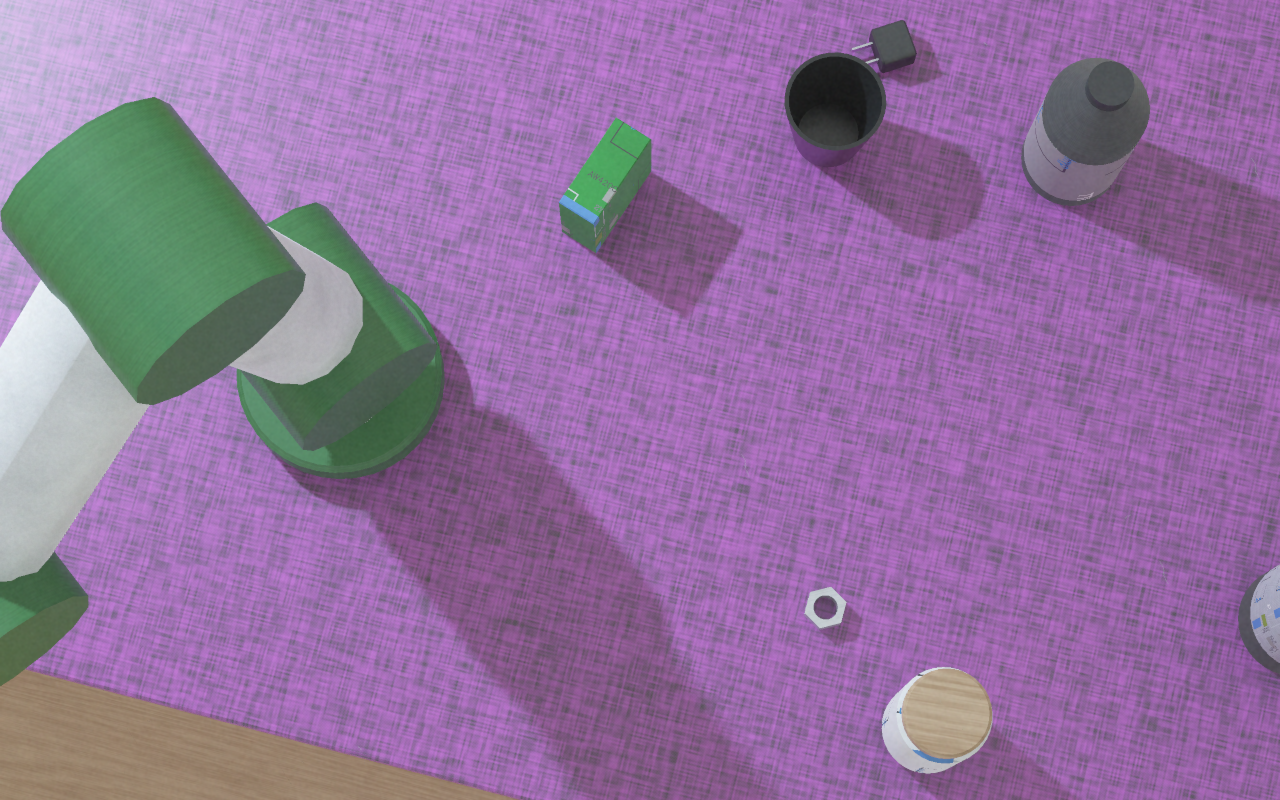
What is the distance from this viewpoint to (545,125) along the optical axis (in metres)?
1.984

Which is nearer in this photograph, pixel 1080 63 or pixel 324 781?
pixel 1080 63

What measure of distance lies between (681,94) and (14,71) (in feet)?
1.568

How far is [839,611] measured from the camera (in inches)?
74.98

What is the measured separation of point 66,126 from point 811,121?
0.531m

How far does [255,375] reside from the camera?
174.9 centimetres

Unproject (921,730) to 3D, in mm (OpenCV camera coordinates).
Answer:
(178, 209, 1763)

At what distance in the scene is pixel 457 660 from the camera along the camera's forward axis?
1.913 m

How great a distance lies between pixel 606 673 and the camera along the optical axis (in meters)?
1.911

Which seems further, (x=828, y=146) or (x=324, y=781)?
(x=324, y=781)

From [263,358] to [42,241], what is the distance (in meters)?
0.220

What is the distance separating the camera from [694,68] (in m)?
1.991

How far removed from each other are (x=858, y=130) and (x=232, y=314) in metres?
0.691

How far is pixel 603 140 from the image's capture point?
74.63 inches

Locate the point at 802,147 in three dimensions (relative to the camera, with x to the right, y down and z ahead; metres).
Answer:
(0.113, -0.176, 1.938)

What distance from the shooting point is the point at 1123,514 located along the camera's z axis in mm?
1930

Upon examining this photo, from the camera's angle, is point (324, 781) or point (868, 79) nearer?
point (868, 79)
